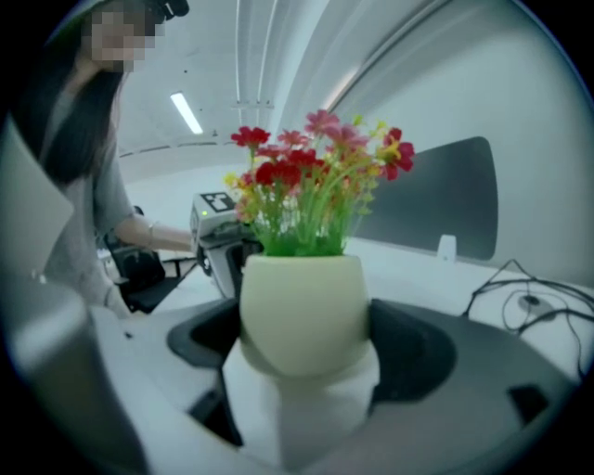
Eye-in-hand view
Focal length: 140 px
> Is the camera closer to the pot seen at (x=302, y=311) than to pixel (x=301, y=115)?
yes
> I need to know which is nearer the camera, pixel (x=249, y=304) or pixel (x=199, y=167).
Looking at pixel (x=249, y=304) and pixel (x=199, y=167), what sits nearer the lens is pixel (x=249, y=304).
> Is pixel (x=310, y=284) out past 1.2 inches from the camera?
yes
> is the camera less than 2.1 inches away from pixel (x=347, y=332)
no
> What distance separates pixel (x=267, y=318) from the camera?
From where the picture was taken, pixel (x=267, y=318) is about 2.7 inches away.
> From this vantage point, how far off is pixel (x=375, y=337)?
Along the camera's viewing axis, pixel (x=375, y=337) is 3.0 inches out.
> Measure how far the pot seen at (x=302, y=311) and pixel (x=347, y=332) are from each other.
The straight-line distance between the pot seen at (x=302, y=311) and pixel (x=347, y=332) is 1.3 inches.
